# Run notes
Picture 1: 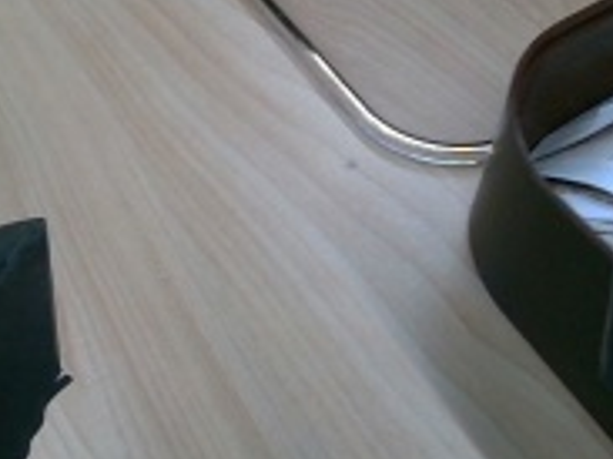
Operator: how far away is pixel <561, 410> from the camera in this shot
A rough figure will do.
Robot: roughly 8 in
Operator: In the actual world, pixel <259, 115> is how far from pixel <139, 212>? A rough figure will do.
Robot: roughly 2 in
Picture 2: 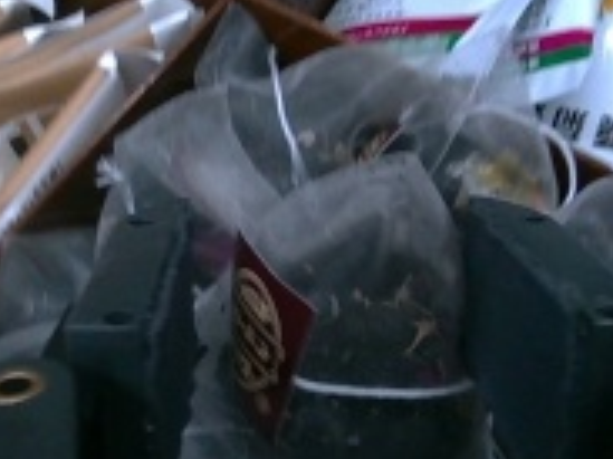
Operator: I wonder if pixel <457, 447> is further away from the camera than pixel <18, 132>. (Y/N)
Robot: N
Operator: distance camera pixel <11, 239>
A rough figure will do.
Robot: roughly 5 in
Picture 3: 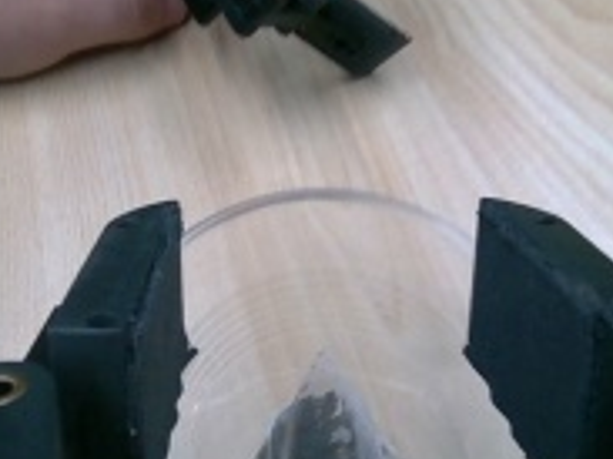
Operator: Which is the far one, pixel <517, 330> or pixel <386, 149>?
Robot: pixel <386, 149>
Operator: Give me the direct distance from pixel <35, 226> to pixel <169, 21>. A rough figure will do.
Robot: roughly 4 in
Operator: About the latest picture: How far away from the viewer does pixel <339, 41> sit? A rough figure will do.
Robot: roughly 10 in
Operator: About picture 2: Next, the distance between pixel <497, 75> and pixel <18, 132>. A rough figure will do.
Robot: roughly 4 in
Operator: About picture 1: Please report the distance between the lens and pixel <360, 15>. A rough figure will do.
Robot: roughly 11 in
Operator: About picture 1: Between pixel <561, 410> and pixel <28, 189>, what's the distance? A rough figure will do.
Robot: roughly 7 in
